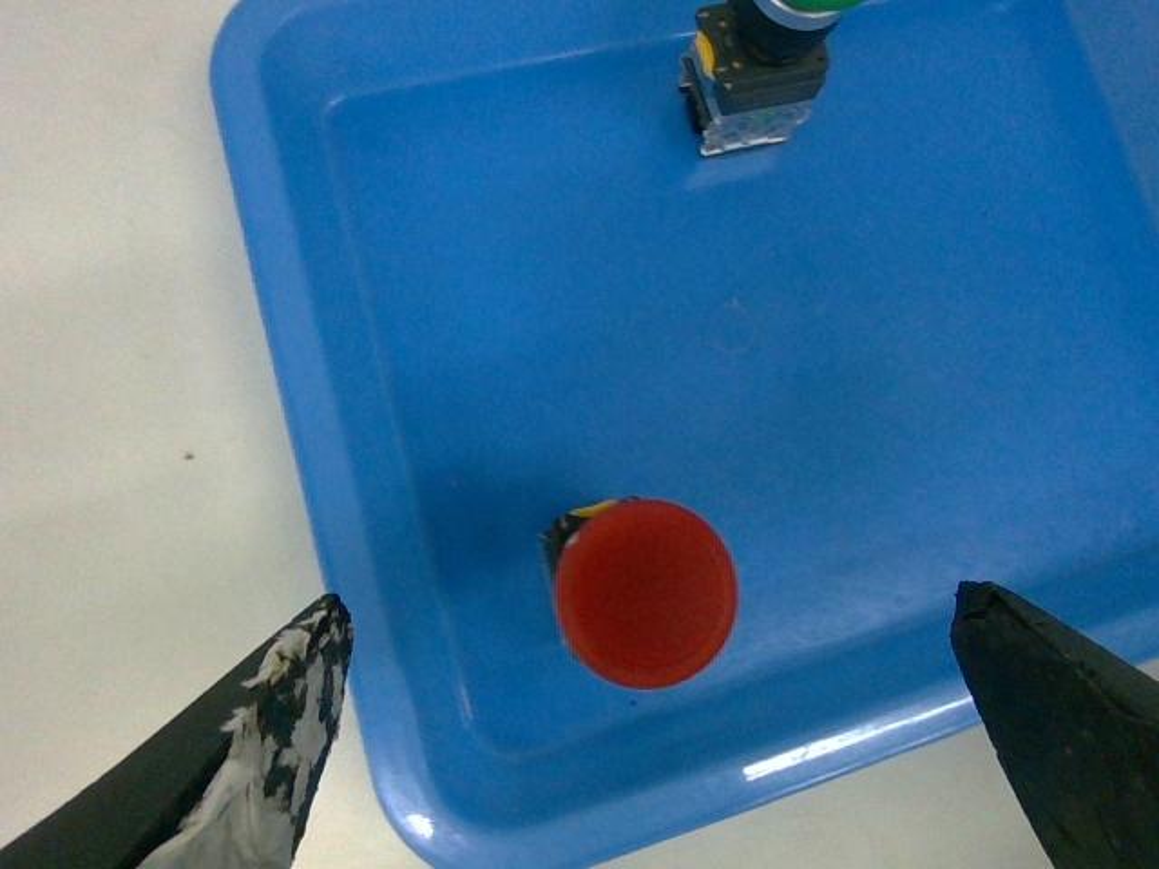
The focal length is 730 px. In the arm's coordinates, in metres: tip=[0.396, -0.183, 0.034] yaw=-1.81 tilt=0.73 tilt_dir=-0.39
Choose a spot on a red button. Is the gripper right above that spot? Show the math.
Red button: pixel (643, 591)
Spot straight below the gripper: (609, 613)
Offset right in the picture ~ 0.007 m
Offset up in the picture ~ 0.004 m
Picture right, in the arm's axes = (cos(yaw), sin(yaw)) = (cos(-1.81), sin(-1.81)) = (-0.237, -0.972)
Picture up, in the arm's axes = (-sin(yaw), cos(yaw)) = (0.972, -0.237)
Move = offset right * picture right + offset up * picture up = 0.007 * (-0.237, -0.972) + 0.004 * (0.972, -0.237) = (0.002, -0.008) m
Goal = tip + move = (0.396, -0.183) + (0.002, -0.008) = (0.398, -0.191) m
Distance to move = sqrt(0.002**2 + (-0.008)**2) = 0.008 m
Lined up (within 0.02 m)? 0.008 < 0.02, so yes
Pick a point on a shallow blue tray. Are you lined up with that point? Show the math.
Shallow blue tray: pixel (344, 545)
Spot straight below the gripper: (609, 613)
Offset right in the picture ~ -0.062 m
Offset up in the picture ~ 0.018 m
Picture right, in the arm's axes = (cos(yaw), sin(yaw)) = (cos(-1.81), sin(-1.81)) = (-0.237, -0.972)
Picture up, in the arm's axes = (-sin(yaw), cos(yaw)) = (0.972, -0.237)
Move = offset right * picture right + offset up * picture up = -0.062 * (-0.237, -0.972) + 0.018 * (0.972, -0.237) = (0.032, 0.056) m
Goal = tip + move = (0.396, -0.183) + (0.032, 0.056) = (0.428, -0.127) m
Distance to move = sqrt(0.032**2 + 0.056**2) = 0.064 m
Lined up (within 0.02 m)? 0.064 >= 0.02, so no
